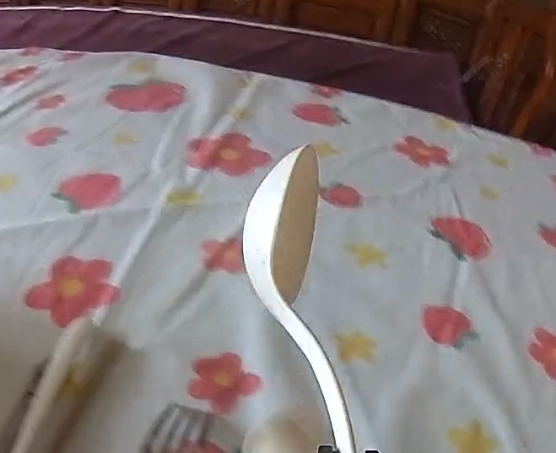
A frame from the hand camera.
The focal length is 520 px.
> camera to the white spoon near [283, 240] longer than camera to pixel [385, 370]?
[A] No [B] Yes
A
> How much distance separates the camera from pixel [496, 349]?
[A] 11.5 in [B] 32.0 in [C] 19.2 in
A
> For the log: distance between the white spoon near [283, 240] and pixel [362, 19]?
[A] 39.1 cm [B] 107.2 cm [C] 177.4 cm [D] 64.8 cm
B
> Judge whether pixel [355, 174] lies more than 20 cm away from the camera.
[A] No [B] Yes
B
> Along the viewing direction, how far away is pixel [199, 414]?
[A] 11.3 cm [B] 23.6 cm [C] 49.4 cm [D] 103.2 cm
B
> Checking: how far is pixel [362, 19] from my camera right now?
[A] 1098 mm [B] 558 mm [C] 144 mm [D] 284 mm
A
